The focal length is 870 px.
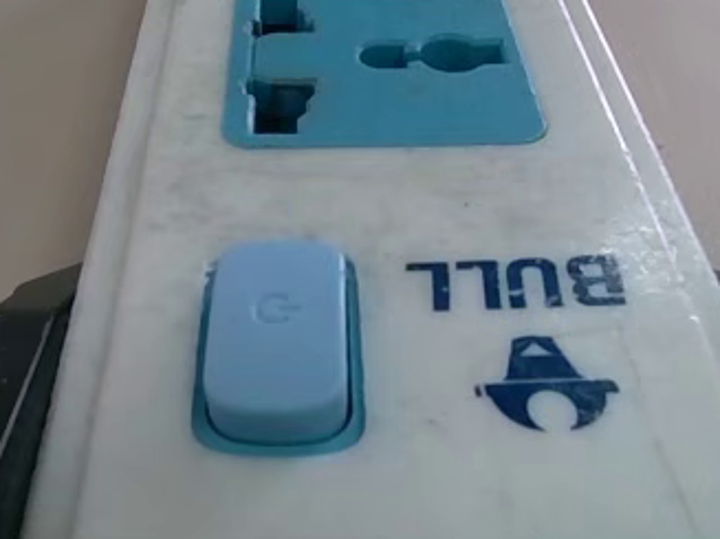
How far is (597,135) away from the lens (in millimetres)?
87

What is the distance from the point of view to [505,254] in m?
0.07

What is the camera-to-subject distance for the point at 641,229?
0.08 meters

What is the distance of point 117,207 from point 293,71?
0.091 ft

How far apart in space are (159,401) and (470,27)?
0.06m

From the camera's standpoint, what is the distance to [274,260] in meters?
0.07

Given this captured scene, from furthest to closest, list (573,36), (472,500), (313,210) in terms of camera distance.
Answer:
(573,36), (313,210), (472,500)

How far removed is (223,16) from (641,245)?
2.22 inches

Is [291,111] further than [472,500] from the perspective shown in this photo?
Yes

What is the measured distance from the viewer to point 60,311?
0.08m

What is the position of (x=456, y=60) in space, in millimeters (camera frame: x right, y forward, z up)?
(11, 101, 24)

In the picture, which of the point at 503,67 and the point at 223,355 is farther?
the point at 503,67

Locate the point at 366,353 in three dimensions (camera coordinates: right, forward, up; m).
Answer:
(0.000, 0.068, -0.006)

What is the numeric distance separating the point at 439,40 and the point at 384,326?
4.3 cm

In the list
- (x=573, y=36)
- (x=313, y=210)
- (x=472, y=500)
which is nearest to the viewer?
(x=472, y=500)

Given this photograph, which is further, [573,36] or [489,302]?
[573,36]

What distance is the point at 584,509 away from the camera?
58mm

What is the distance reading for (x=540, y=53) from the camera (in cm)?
9.7

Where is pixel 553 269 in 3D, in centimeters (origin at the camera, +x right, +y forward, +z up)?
(1.6, 7.4, 0.0)

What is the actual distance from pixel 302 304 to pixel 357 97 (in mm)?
33

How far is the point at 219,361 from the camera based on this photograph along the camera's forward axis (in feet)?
0.20

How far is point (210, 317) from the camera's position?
6.5cm

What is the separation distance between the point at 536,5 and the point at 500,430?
0.06 metres
